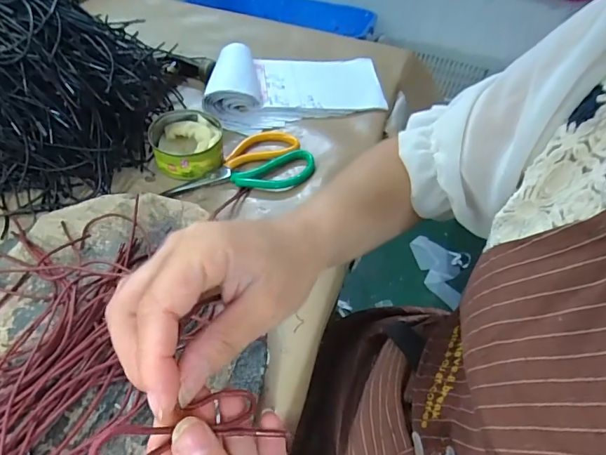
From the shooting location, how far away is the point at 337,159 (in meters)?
0.511

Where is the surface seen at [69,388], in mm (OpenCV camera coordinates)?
(-168, 116, 299)

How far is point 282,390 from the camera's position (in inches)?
13.44

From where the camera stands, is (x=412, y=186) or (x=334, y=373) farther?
(x=334, y=373)

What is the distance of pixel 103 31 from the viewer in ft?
1.414

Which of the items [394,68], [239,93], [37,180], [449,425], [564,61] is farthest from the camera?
[394,68]

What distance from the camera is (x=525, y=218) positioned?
26.1 centimetres

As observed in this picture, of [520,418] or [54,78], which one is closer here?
[520,418]

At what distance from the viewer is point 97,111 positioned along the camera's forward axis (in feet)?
1.386

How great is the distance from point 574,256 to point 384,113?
39.6cm

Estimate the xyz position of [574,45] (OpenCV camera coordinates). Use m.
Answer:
(0.152, -0.102, 0.233)

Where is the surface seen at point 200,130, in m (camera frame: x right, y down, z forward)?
(-0.118, -0.112, 0.483)

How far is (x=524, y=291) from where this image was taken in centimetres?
24.2

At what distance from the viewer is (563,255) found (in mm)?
228

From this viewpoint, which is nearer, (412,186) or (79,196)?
(412,186)

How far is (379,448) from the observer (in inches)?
13.40

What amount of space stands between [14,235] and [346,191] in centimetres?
32.2

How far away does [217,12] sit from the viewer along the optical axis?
2.207ft

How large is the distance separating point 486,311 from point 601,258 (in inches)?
2.93

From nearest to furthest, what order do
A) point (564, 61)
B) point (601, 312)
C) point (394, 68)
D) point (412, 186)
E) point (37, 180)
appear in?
1. point (601, 312)
2. point (564, 61)
3. point (412, 186)
4. point (37, 180)
5. point (394, 68)

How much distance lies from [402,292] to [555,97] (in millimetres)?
983

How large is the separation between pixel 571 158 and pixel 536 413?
139 millimetres

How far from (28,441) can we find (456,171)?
1.181 ft
